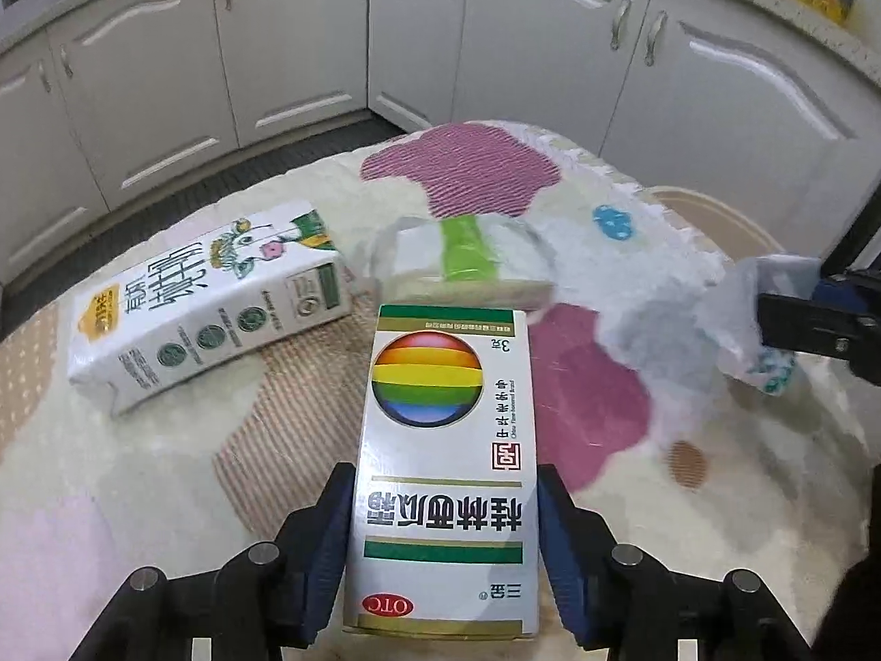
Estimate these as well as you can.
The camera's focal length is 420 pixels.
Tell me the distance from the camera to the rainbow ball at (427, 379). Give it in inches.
approximately 5.0 inches
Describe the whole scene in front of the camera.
A black gripper holds a white medicine box with green and gold bands and a rainbow-striped circle above a table with a patterned cloth. A white milk carton lies on its side to the left, and a clear package with a green band sits behind the box. Another dark gripper at the right holds a crumpled, whitish piece of material, and pale cabinets line the background.
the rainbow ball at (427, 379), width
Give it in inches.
approximately 1.3 inches
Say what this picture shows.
It shows a gripper holding a white medicine box over a cloth-covered table in a room with pale cabinets.
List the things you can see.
A medicine box, a milk carton, a clear package with a green band, a crumpled whitish item, a patterned cloth, dark grippers and pale cabinets are in view.
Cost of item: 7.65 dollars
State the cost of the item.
The item costs 7.65 dollars.
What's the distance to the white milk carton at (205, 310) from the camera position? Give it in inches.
approximately 5.1 inches
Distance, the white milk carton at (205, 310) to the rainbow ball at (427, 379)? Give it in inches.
approximately 3.2 inches
